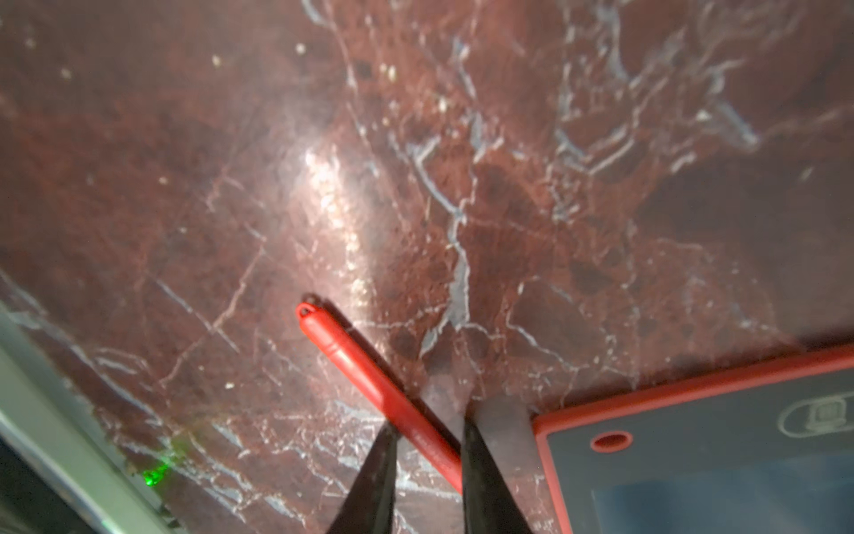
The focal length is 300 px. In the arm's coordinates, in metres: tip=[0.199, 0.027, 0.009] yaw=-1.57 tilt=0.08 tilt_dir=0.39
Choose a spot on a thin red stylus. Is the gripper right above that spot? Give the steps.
Thin red stylus: pixel (327, 334)
Spot straight below the gripper: (426, 434)
Error right in the picture ≈ -0.027 m
Error up in the picture ≈ 0.036 m
Picture right, in the arm's axes = (cos(yaw), sin(yaw)) = (cos(-1.57), sin(-1.57)) = (0.001, -1.000)
Picture up, in the arm's axes = (-sin(yaw), cos(yaw)) = (1.000, 0.001)
Move = error right × picture right + error up × picture up = -0.027 × (0.001, -1.000) + 0.036 × (1.000, 0.001) = (0.036, 0.027) m
Target = tip + move = (0.199, 0.027) + (0.036, 0.027) = (0.235, 0.054) m
Distance to move = √(0.036² + 0.027²) = 0.045 m
Lined up (within 0.02 m)? 0.045 ≥ 0.02, so no
